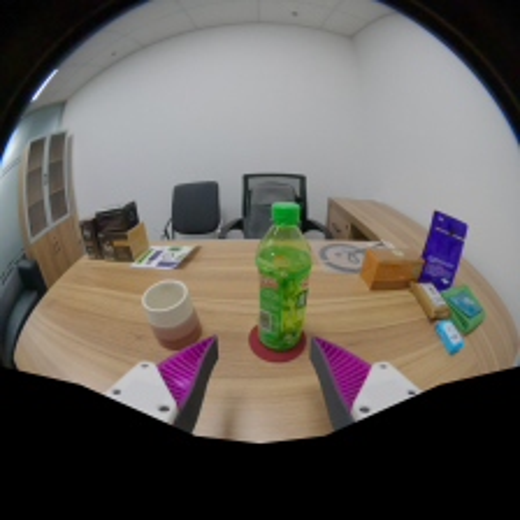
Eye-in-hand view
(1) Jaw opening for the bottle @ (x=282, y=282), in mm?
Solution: 53 millimetres.
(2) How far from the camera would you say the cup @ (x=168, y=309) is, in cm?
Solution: 24 centimetres.
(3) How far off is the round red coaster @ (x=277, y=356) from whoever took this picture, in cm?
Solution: 27 centimetres.
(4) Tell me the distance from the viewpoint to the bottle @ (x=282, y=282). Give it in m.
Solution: 0.21 metres.
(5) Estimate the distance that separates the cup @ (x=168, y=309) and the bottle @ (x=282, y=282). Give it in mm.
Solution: 153 millimetres.
